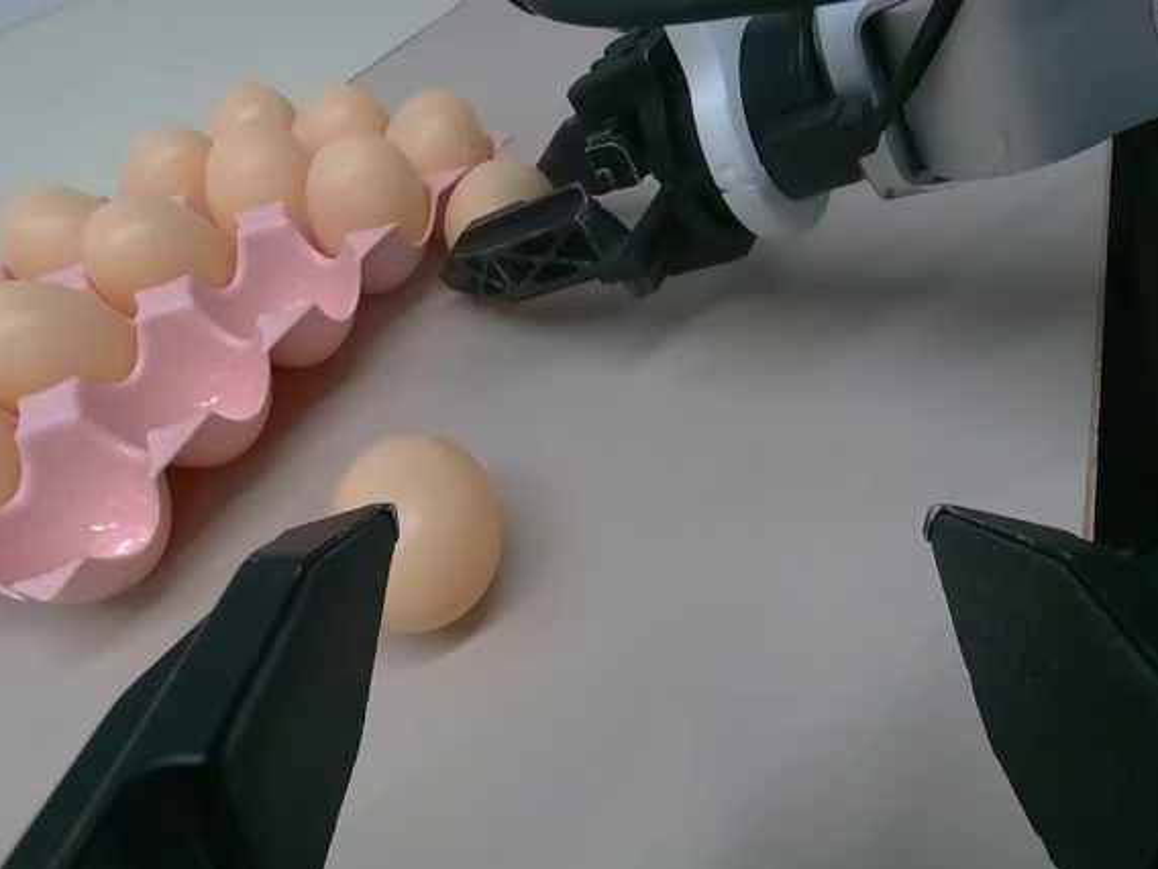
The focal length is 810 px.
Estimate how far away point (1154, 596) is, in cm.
7.1
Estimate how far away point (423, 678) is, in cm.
17.9
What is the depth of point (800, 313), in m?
0.254
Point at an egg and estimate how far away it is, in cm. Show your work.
Pixel: (443, 494)
Opposite edges: (388, 439), (464, 613)
Apparent size = √((464 − 388)² + (613 − 439)²) = 190 px
Actual size ≈ 4.3 cm
Depth = focal length × actual size / apparent size = 810 × 4.3 / 190 = 18.3 cm
